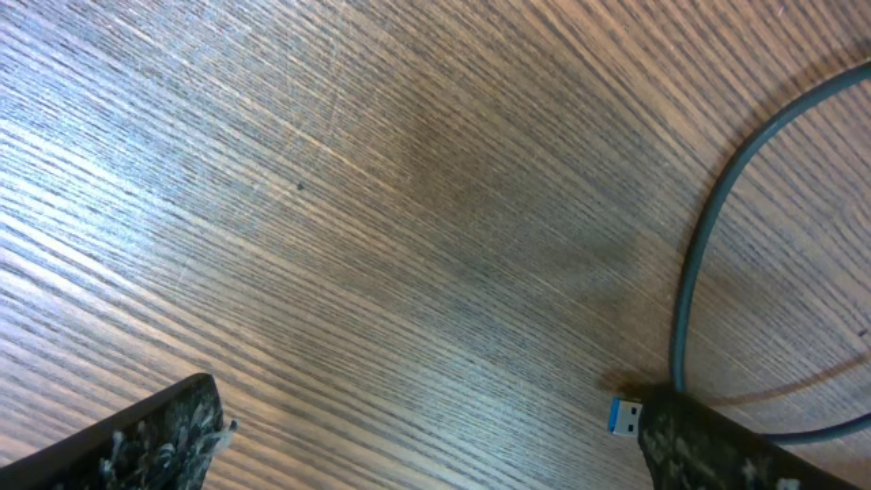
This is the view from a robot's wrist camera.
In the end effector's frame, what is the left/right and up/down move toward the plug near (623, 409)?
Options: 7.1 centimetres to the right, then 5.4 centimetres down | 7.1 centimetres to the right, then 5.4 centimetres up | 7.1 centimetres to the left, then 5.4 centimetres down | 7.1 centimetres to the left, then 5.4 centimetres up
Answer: 7.1 centimetres to the right, then 5.4 centimetres down
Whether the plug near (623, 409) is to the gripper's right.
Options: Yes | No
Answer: Yes
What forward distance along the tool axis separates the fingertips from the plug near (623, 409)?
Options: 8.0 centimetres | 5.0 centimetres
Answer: 5.0 centimetres
